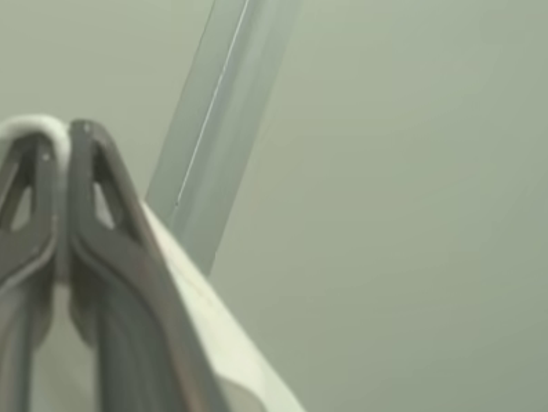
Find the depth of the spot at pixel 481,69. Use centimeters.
63.9 centimeters
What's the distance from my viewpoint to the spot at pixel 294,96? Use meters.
0.528 meters
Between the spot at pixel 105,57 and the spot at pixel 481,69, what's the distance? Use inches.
13.3 inches
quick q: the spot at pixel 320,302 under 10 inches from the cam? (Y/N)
N
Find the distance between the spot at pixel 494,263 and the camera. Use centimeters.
68.4 centimeters
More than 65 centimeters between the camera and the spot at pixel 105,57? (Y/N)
N
